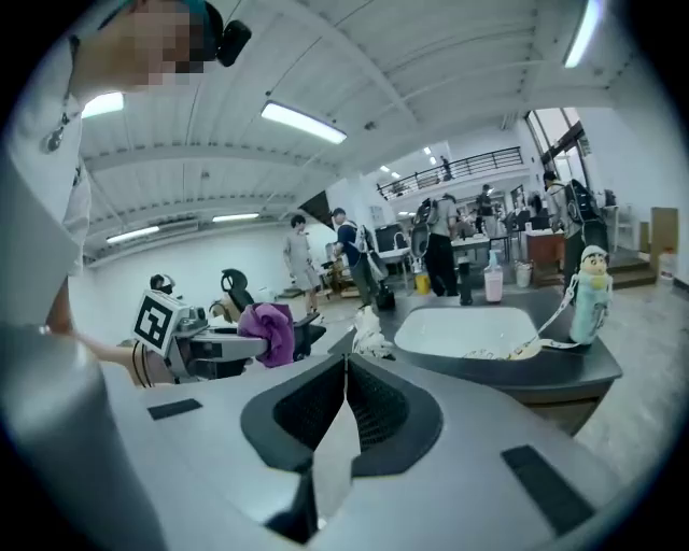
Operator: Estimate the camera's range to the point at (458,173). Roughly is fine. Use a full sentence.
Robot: The scene depth at the point at (458,173) is 9 ft.
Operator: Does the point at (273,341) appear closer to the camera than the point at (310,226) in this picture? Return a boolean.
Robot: True
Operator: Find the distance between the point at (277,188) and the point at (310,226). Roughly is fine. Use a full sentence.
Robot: Measured in 3D, the distance from the point at (277,188) to the point at (310,226) is 5 ft.
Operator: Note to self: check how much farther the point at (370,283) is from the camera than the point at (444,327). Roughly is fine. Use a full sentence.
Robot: Taking the point at (444,327) as the reference, the point at (370,283) is farther away by 7 ft.
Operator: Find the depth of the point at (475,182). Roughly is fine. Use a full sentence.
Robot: The point at (475,182) is at a depth of 9 ft.
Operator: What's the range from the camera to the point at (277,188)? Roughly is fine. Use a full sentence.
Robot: Along the camera's viewing axis, the point at (277,188) is 12 ft out.
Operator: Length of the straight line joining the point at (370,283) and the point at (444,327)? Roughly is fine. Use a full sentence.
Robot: distance from the point at (370,283) to the point at (444,327) is roughly 7 ft
